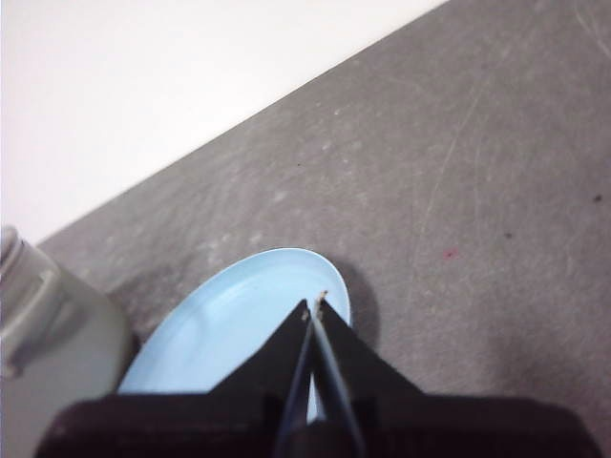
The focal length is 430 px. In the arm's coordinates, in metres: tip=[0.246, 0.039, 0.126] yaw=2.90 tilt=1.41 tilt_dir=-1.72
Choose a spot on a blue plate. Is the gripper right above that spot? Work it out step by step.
Blue plate: at (228, 329)
Spot straight below the gripper: below the picture
Offset right in the picture ≈ -0.142 m
Offset up in the picture ≈ 0.154 m
Picture right, in the arm's axes = (cos(yaw), sin(yaw)) = (cos(2.90), sin(2.90)) = (-0.971, 0.239)
Picture up, in the arm's axes = (-sin(yaw), cos(yaw)) = (-0.239, -0.971)
Move = offset right × picture right + offset up × picture up = -0.142 × (-0.971, 0.239) + 0.154 × (-0.239, -0.971) = (0.101, -0.183) m
New position = tip + move = (0.246, 0.039) + (0.101, -0.183) = (0.347, -0.144) m
Length of the move = √(0.101² + (-0.183)²) = 0.209 m
Lined up (within 0.02 m)? 0.209 ≥ 0.02, so no
